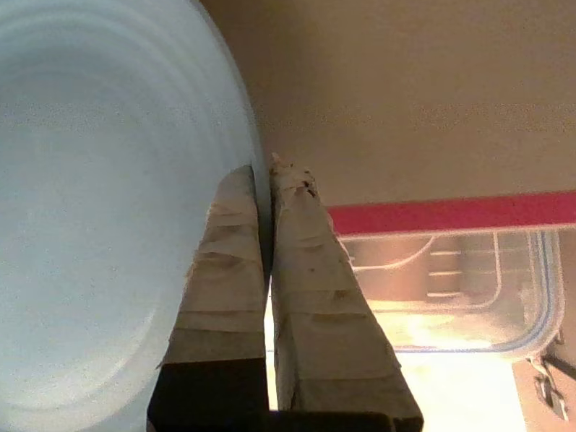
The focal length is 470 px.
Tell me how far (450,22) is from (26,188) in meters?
0.163

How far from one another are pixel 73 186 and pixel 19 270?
1.64 inches

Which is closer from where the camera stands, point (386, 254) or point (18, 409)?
point (18, 409)

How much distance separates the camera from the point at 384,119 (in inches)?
5.87

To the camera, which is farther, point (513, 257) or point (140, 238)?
point (513, 257)

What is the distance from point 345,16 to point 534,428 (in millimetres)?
481

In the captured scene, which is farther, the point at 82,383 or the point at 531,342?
the point at 531,342

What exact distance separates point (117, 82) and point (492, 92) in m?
0.123

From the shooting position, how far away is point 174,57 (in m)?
0.146

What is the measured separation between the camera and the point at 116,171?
0.162 meters

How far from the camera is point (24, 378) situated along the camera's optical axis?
0.551 ft

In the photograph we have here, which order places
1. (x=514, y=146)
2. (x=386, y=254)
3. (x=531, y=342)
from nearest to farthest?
(x=514, y=146) → (x=531, y=342) → (x=386, y=254)

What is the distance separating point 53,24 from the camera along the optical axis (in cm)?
15.9

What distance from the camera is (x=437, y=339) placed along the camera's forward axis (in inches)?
12.65

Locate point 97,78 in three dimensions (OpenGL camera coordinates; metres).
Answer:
(-0.070, 0.051, -0.161)

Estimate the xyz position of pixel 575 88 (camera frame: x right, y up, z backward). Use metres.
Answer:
(0.081, 0.036, -0.141)

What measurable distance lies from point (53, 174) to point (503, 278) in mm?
285

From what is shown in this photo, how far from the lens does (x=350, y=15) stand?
0.502 feet

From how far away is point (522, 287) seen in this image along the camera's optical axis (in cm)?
31.8

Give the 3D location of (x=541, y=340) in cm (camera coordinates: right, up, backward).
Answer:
(15.4, -7.6, -30.8)

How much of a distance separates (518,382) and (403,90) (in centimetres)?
45.2

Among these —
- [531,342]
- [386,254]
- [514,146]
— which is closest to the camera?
[514,146]

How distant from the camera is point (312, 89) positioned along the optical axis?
154 millimetres
